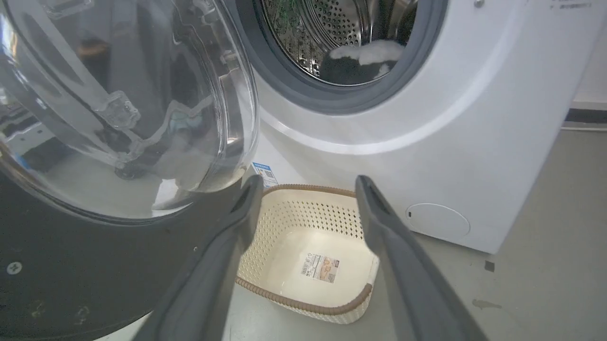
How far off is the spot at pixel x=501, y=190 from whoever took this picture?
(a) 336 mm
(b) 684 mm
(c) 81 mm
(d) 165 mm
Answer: a
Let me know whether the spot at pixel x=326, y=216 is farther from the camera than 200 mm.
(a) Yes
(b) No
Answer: a
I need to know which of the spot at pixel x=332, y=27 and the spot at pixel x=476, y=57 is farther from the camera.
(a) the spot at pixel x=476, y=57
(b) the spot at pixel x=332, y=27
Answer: b
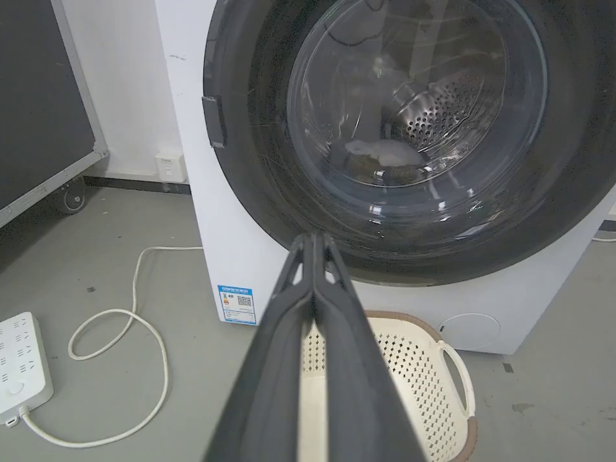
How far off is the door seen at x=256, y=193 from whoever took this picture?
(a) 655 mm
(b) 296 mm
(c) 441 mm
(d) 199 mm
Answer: c
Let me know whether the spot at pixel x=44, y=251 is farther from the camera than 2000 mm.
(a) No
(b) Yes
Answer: a
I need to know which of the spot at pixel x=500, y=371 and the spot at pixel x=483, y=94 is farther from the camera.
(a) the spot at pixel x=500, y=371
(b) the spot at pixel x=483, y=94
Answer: a
